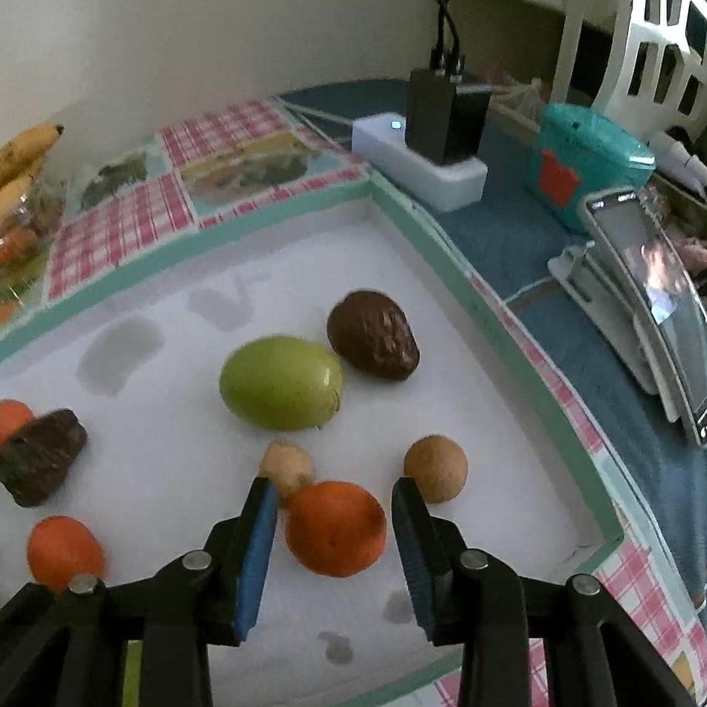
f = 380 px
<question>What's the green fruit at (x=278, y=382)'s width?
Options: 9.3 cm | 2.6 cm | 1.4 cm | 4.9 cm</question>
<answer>4.9 cm</answer>
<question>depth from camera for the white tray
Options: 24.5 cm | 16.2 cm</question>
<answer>16.2 cm</answer>
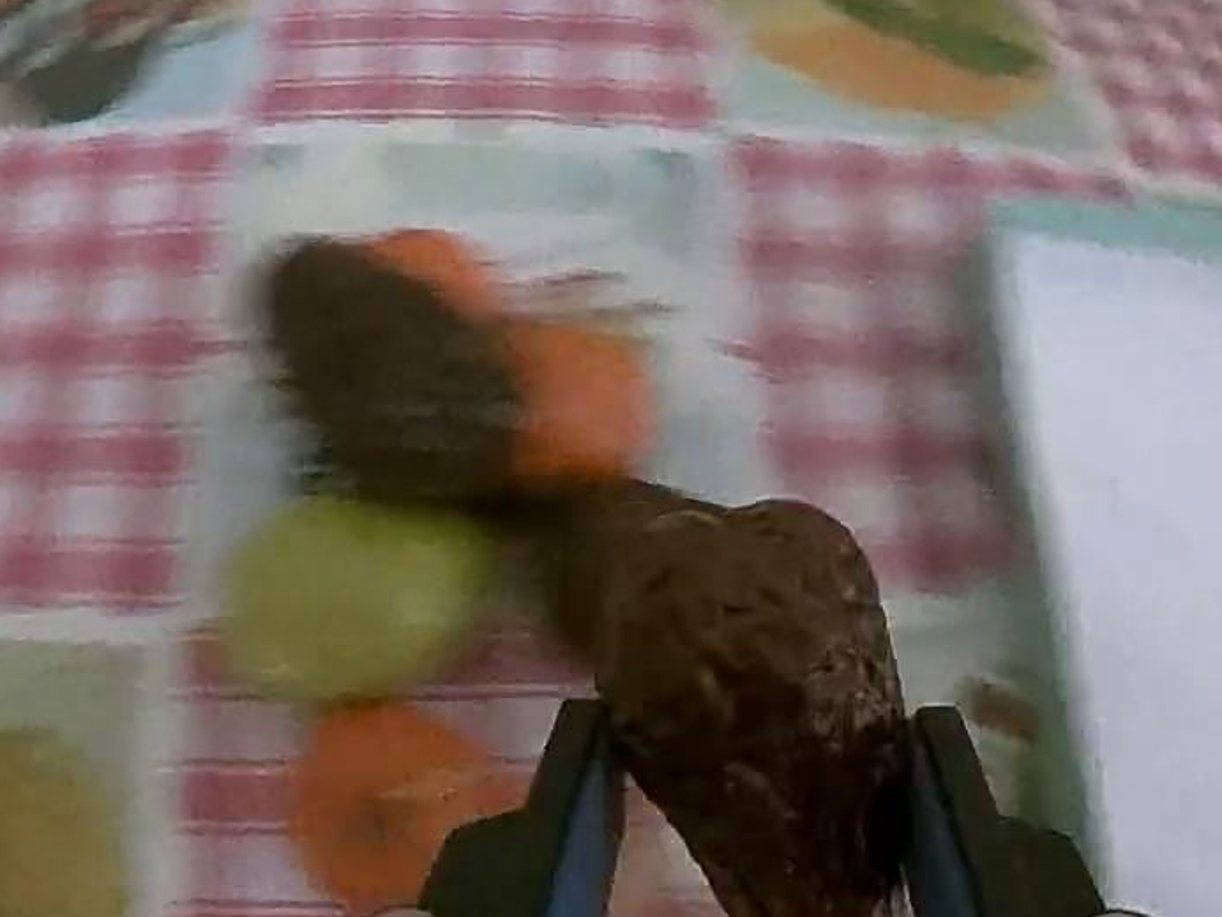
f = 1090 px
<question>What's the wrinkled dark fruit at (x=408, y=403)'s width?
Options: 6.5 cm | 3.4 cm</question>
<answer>3.4 cm</answer>
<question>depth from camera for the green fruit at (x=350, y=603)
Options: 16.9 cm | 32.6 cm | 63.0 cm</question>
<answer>16.9 cm</answer>
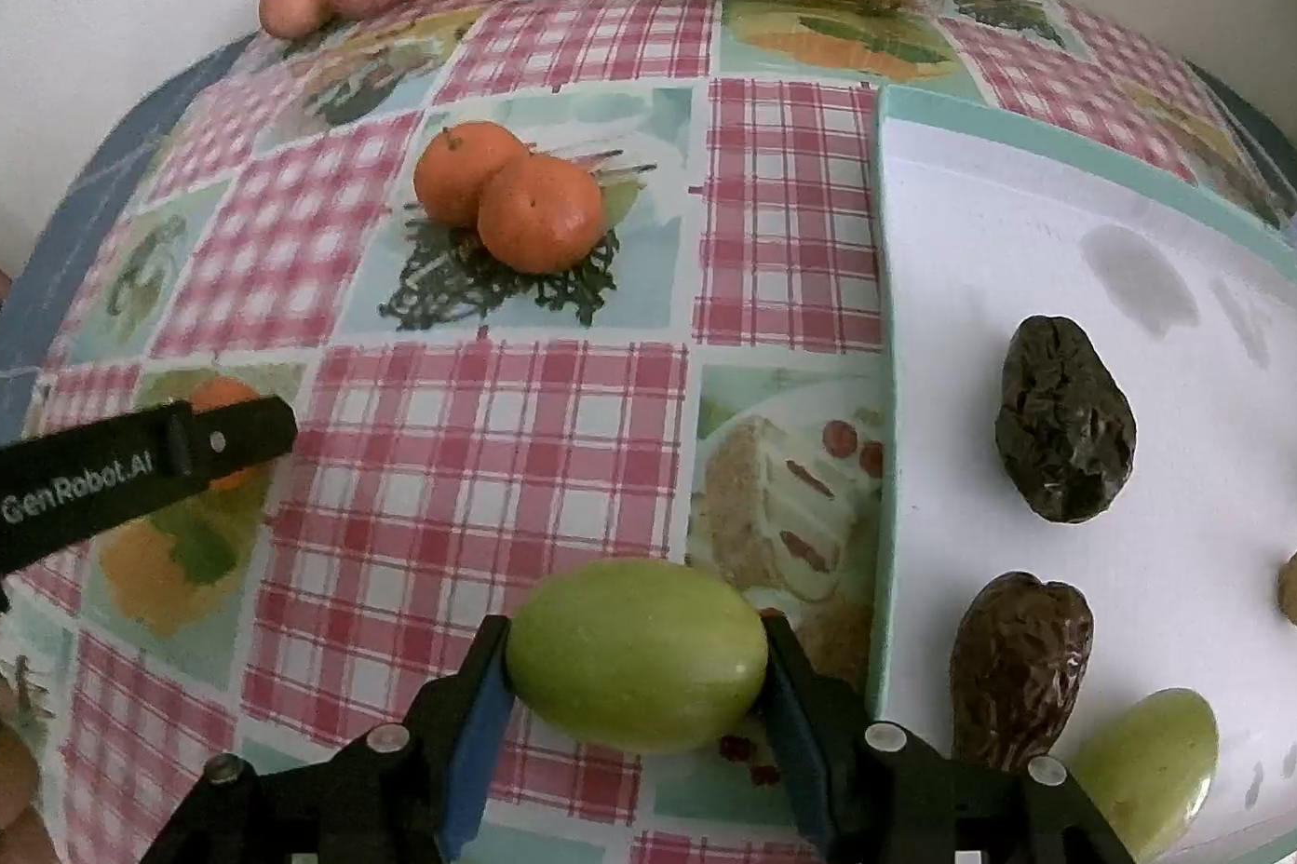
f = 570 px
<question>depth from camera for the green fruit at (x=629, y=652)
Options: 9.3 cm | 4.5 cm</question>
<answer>9.3 cm</answer>
